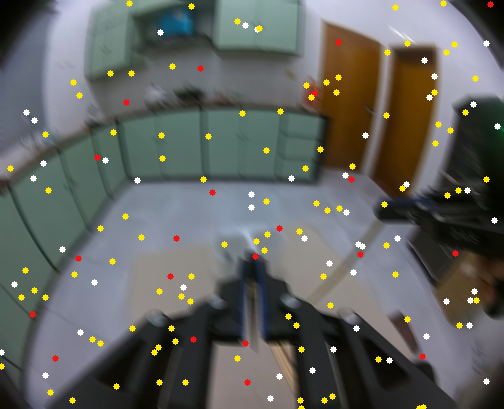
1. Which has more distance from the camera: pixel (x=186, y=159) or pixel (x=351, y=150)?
pixel (x=351, y=150)
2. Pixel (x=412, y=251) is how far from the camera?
about 1.23 metres
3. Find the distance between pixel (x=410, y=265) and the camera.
about 1.11 metres
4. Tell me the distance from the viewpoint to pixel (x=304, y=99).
about 1.62 metres
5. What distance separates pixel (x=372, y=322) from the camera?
about 0.35 metres
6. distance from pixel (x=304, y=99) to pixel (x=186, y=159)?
about 1.33 metres
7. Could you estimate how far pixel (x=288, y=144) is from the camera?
about 1.77 metres
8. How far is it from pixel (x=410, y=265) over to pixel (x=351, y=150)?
about 1.78 metres
